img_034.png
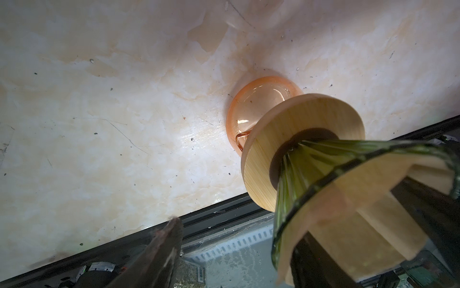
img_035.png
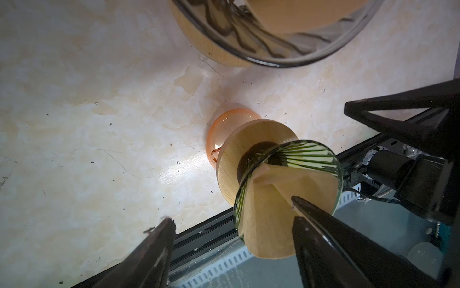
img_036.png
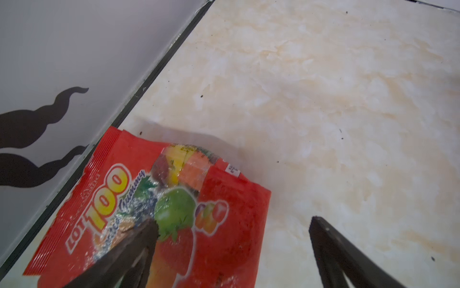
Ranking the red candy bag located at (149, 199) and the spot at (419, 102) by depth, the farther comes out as the spot at (419, 102).
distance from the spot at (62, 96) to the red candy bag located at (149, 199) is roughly 186 mm
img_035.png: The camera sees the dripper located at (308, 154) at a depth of 140 mm.
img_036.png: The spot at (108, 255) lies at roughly 65 mm from the camera.
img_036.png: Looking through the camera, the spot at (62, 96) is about 202 mm away.
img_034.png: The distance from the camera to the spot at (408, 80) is 225 mm.
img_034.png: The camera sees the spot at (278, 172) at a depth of 124 mm.
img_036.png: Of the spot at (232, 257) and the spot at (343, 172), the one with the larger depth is the spot at (343, 172).
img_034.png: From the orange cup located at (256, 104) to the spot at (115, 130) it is 173 mm.
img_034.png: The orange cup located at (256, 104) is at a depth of 202 mm.
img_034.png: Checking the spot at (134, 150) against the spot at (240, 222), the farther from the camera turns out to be the spot at (240, 222).
